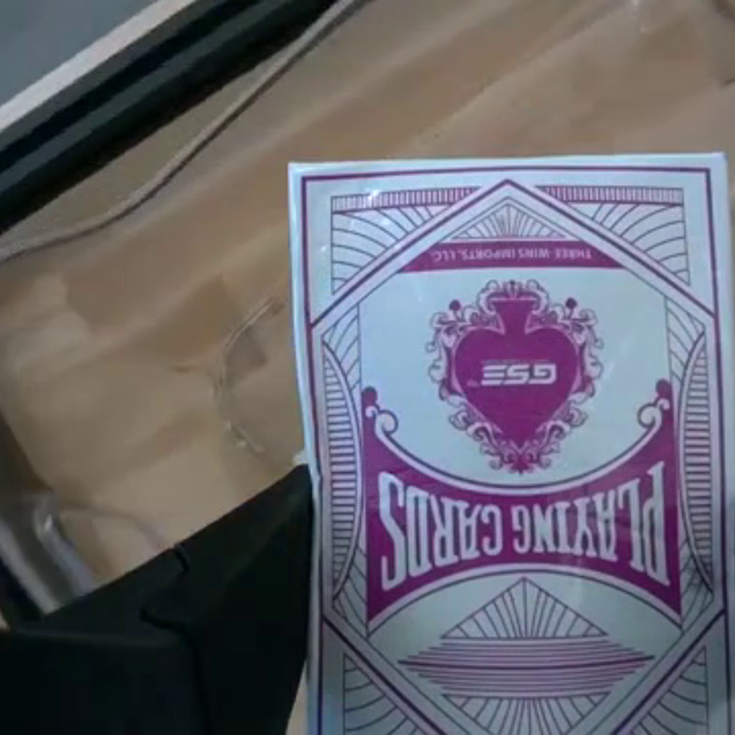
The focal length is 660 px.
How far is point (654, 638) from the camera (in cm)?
8.7
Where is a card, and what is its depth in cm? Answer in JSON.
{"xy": [513, 299], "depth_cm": 9.0}
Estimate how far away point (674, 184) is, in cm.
9.2
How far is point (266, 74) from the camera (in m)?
0.240
